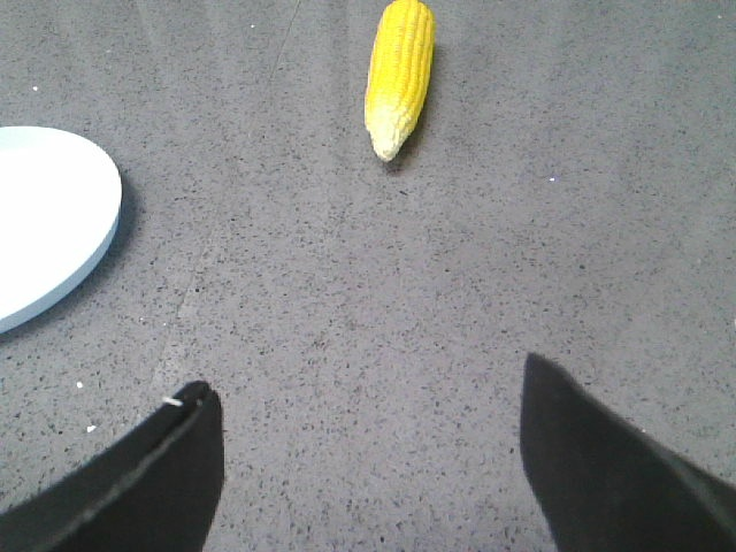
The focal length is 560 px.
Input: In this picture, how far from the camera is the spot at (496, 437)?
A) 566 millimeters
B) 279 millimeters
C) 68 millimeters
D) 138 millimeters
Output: B)
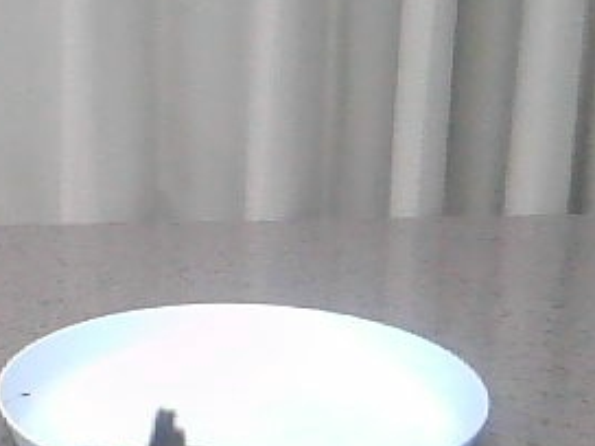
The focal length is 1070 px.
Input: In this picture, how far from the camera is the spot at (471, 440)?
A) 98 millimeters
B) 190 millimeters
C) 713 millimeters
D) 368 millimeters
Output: D)
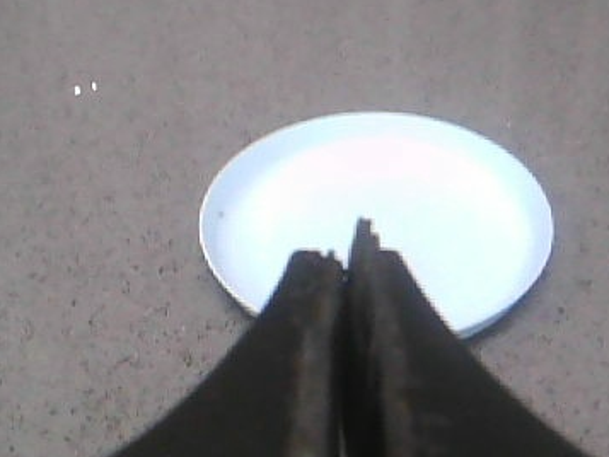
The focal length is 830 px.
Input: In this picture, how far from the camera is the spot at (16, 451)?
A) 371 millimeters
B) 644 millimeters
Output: A)
